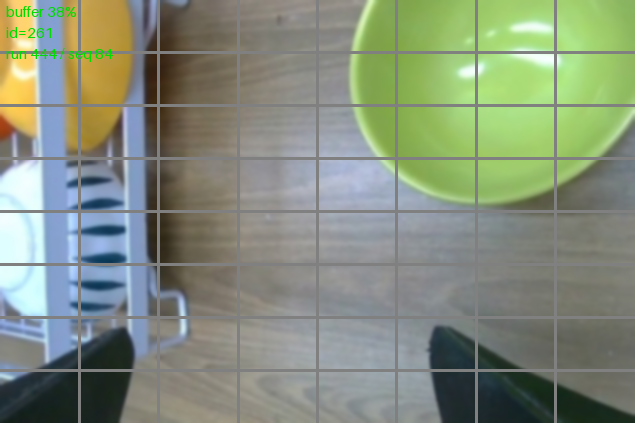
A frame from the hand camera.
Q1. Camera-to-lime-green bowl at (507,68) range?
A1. 9 inches

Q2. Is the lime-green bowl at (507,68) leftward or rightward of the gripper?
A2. Right

